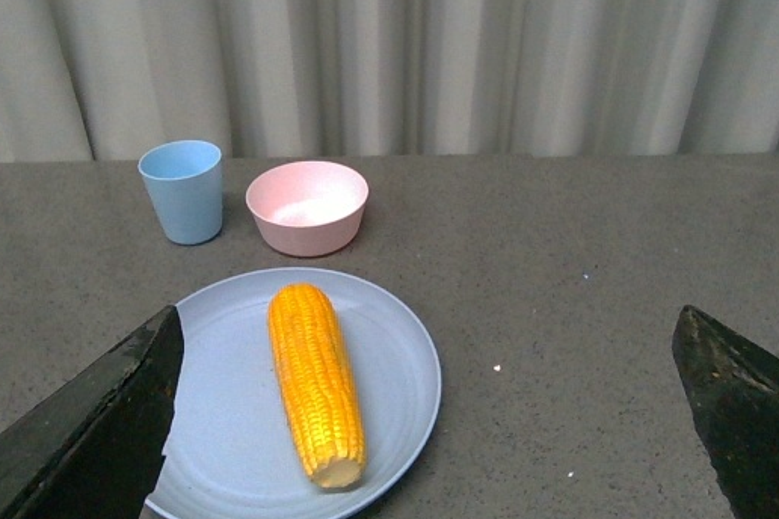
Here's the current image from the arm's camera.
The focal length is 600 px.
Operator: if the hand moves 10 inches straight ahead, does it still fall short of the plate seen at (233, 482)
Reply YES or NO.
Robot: NO
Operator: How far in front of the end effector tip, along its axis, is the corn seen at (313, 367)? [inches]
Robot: Approximately 8.0 inches.
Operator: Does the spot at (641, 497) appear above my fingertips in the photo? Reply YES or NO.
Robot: NO.
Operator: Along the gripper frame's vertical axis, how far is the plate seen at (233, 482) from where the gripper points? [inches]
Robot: It's 10.6 inches down.
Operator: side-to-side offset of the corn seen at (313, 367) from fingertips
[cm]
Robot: 4.3 centimeters left or so.
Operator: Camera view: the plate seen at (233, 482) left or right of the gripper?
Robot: Pretty sure it's left.
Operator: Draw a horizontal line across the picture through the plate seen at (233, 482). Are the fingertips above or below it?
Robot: The fingertips appear above the plate seen at (233, 482) in the picture.
